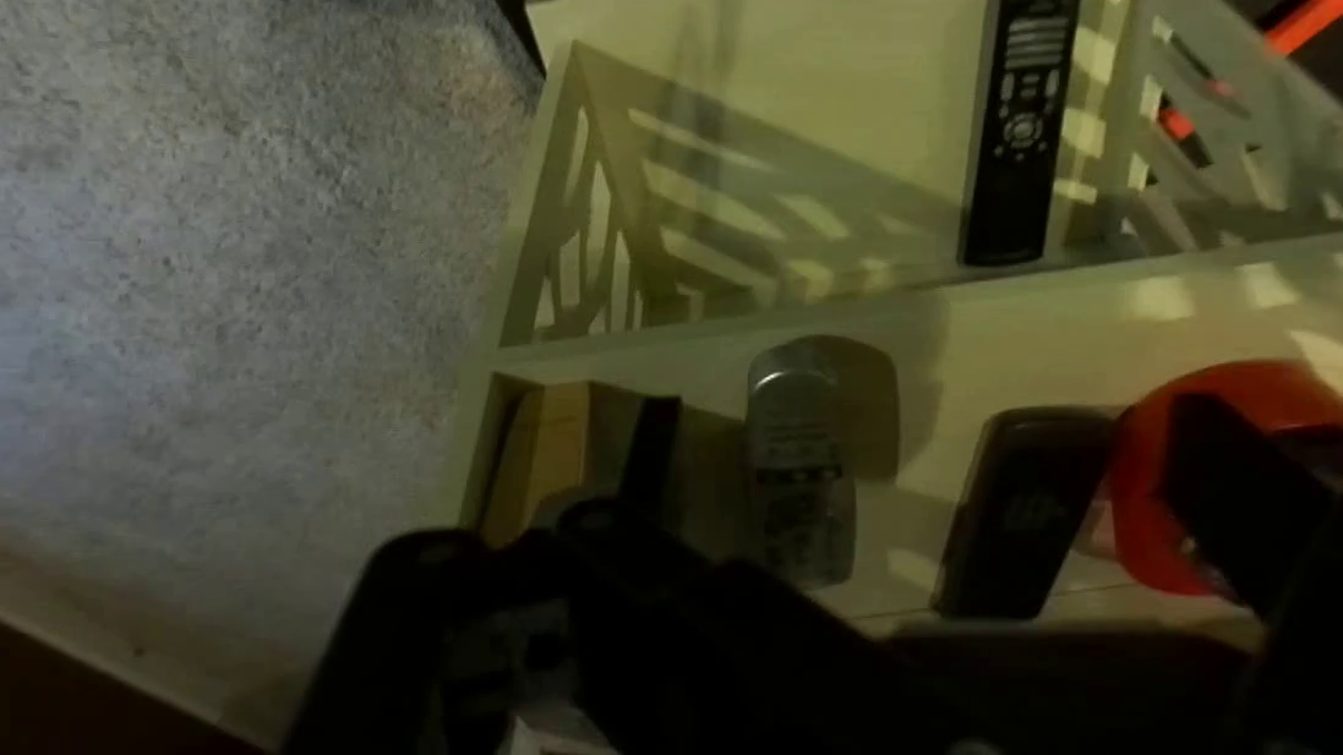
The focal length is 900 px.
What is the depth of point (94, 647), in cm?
196.6
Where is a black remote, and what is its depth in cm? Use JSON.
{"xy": [1002, 233], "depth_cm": 67.7}
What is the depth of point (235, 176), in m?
1.283
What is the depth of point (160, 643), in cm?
204.3
